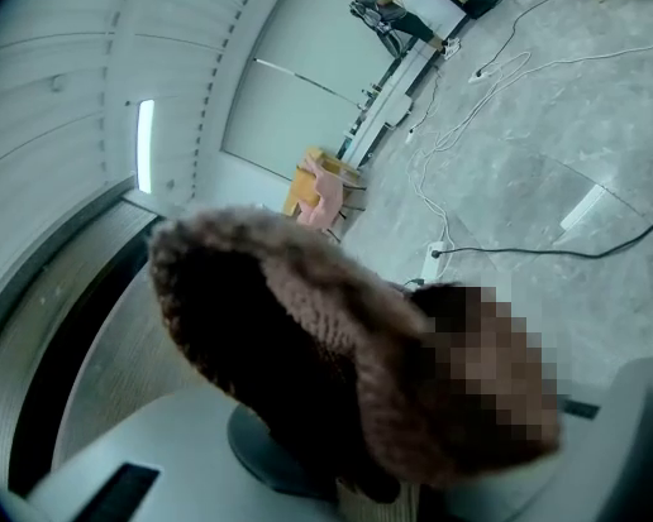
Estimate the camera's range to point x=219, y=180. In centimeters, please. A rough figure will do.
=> 333
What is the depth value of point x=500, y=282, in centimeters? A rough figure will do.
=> 43
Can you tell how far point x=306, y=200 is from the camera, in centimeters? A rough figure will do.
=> 225
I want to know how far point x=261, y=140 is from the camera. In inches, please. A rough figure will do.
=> 115
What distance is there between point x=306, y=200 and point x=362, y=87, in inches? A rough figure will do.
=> 77
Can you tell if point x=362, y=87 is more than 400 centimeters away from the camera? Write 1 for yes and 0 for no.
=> 0
